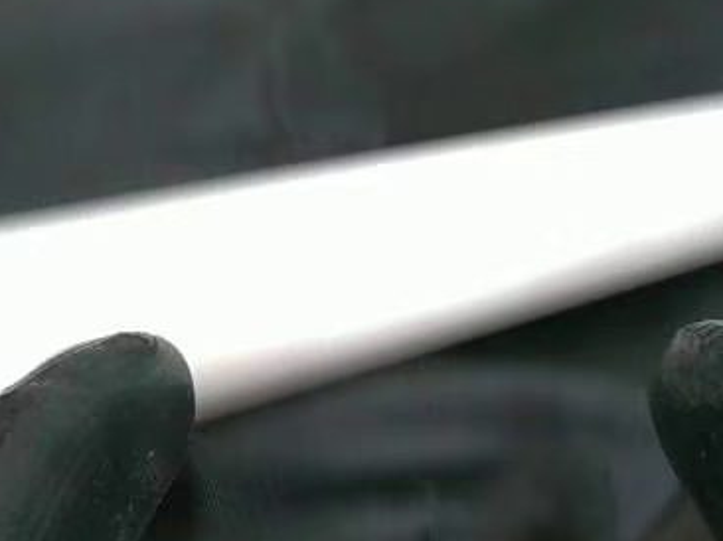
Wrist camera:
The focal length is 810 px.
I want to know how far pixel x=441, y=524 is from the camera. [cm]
The depth of pixel x=441, y=524 is 12.1 centimeters.
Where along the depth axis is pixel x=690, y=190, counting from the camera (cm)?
Pixel x=690, y=190 is at a depth of 15.0 centimeters.
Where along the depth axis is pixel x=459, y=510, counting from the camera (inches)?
Along the camera's viewing axis, pixel x=459, y=510 is 4.8 inches out.
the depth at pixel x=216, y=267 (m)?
Relative to the camera, pixel x=216, y=267 sits at a depth of 0.121 meters.
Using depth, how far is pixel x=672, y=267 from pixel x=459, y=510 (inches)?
The straight-line distance between pixel x=672, y=267 and pixel x=459, y=510 is 2.5 inches.
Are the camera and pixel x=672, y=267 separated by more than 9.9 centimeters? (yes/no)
Yes.
